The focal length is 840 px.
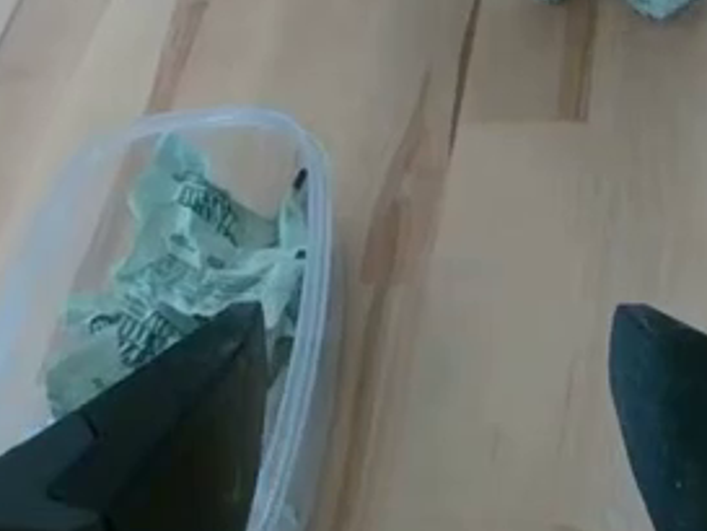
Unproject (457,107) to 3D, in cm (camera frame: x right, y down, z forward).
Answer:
(3.6, -5.5, 28.9)

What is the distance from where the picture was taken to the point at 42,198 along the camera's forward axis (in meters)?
0.330

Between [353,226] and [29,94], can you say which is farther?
[29,94]

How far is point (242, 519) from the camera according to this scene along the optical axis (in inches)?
3.75

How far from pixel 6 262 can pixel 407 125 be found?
0.526ft

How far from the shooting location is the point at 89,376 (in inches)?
8.97

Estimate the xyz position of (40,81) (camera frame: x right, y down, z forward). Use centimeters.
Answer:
(-13.8, -8.1, 36.4)

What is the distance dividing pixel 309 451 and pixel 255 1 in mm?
194

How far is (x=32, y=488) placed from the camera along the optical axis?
63mm

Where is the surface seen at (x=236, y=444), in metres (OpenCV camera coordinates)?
(-0.012, 0.019, 0.090)

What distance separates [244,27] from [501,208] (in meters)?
0.143

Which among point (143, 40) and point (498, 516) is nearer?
point (498, 516)

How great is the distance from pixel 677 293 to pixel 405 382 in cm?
8.1

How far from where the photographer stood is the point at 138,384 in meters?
0.082

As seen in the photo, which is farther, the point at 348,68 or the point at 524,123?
the point at 348,68

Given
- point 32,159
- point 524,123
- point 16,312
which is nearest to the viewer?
point 524,123

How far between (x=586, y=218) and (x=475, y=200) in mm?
36

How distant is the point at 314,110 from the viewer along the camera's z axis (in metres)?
0.308

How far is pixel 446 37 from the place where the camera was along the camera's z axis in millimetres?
305

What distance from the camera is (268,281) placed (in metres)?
0.234

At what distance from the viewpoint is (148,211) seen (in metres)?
0.247

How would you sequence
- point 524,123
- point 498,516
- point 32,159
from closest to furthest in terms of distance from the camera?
point 498,516
point 524,123
point 32,159

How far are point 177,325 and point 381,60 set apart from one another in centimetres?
13.3
